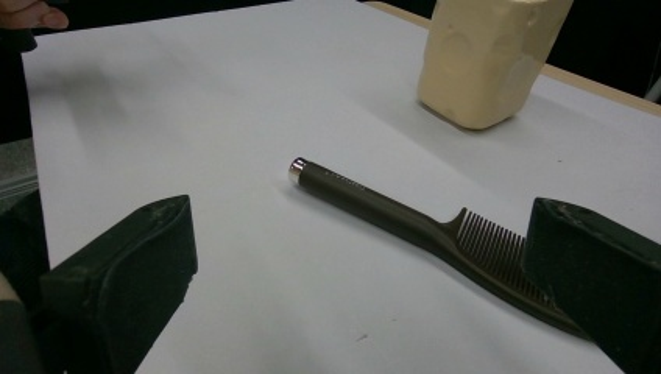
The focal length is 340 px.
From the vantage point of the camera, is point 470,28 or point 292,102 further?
point 292,102

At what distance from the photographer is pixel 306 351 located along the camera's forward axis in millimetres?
163

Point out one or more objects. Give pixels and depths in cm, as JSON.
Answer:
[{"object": "comb", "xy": [406, 223], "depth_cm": 20.6}]

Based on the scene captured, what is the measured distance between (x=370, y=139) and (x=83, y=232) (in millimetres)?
218

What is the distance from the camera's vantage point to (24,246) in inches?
10.02

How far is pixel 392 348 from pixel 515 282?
0.254ft

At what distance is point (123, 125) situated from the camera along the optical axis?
0.30 meters

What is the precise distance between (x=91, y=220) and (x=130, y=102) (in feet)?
0.51

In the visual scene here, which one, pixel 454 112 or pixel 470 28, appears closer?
pixel 470 28

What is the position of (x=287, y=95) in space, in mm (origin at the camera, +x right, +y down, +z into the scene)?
(-43, -92, 345)

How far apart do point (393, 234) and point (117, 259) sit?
0.17 metres

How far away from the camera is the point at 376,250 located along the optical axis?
0.21 m

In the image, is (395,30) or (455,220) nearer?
(455,220)

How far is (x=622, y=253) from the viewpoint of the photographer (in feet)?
0.21

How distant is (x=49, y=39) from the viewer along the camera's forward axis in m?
0.43

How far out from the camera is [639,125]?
12.68 inches

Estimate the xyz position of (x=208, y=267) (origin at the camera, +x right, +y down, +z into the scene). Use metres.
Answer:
(-0.070, 0.047, 0.195)

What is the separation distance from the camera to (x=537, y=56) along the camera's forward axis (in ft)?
0.89
